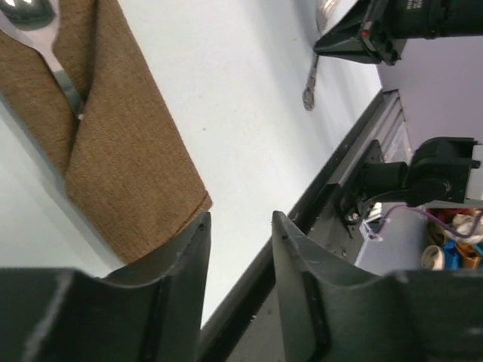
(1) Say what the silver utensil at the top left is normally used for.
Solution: Eating, stirring or serving food
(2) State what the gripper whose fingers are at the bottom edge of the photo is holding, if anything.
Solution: The gripper isn't holding anything.
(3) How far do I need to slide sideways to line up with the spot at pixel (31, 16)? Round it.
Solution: 11 cm left.
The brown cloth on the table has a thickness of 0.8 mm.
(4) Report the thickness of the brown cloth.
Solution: The brown cloth is 0.8 mm thick.
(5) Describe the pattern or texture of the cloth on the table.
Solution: Plain, with no printed pattern
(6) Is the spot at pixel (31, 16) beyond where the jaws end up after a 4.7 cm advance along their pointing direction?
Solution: Yes.
